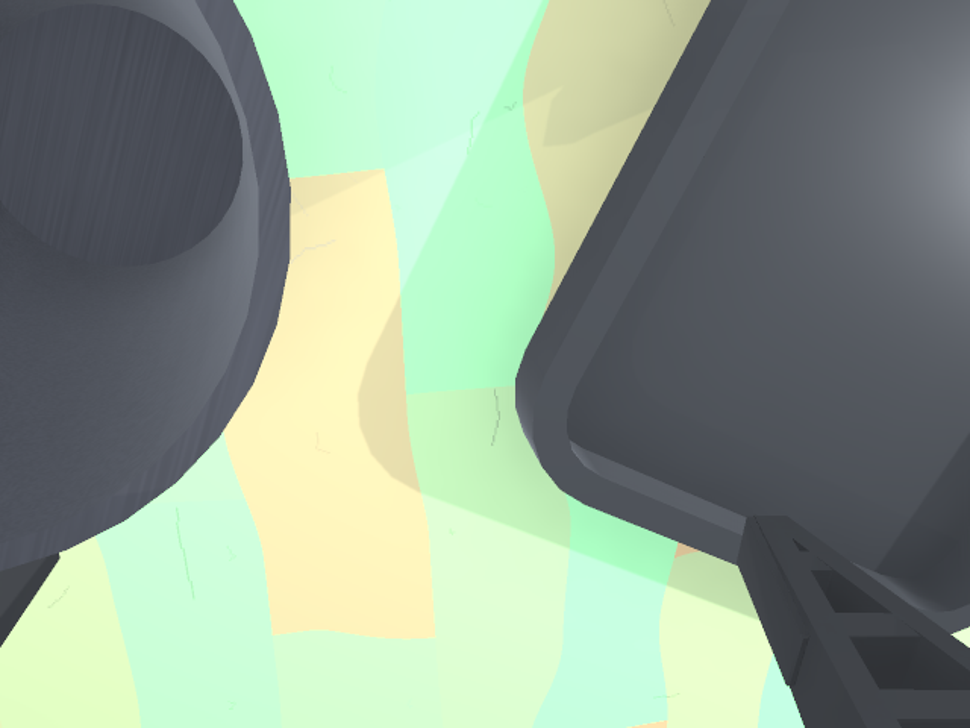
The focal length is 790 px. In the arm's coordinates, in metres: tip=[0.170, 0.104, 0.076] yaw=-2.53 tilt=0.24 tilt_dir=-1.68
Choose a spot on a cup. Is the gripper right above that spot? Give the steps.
Cup: pixel (128, 254)
Spot straight below the gripper: (375, 352)
Offset right in the picture ≈ -0.049 m
Offset up in the picture ≈ 0.024 m
Picture right, in the arm's axes = (cos(yaw), sin(yaw)) = (cos(-2.53), sin(-2.53)) = (-0.819, -0.574)
Picture up, in the arm's axes = (-sin(yaw), cos(yaw)) = (0.574, -0.819)
Move = offset right × picture right + offset up × picture up = -0.049 × (-0.819, -0.574) + 0.024 × (0.574, -0.819) = (0.054, 0.008) m
Goal = tip + move = (0.170, 0.104) + (0.054, 0.008) = (0.224, 0.112) m
Length of the move = √(0.054² + 0.008²) = 0.055 m
Lined up (within 0.02 m)? 0.055 ≥ 0.02, so no
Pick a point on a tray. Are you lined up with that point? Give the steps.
Tray: pixel (782, 299)
Spot straight below the gripper: (375, 352)
Offset right in the picture ≈ 0.098 m
Offset up in the picture ≈ 0.011 m
Picture right, in the arm's axes = (cos(yaw), sin(yaw)) = (cos(-2.53), sin(-2.53)) = (-0.819, -0.574)
Picture up, in the arm's axes = (-sin(yaw), cos(yaw)) = (0.574, -0.819)
Move = offset right × picture right + offset up × picture up = 0.098 × (-0.819, -0.574) + 0.011 × (0.574, -0.819) = (-0.074, -0.065) m
Goal = tip + move = (0.170, 0.104) + (-0.074, -0.065) = (0.096, 0.039) m
Length of the move = √((-0.074)² + (-0.065)²) = 0.098 m
Lined up (within 0.02 m)? 0.098 ≥ 0.02, so no
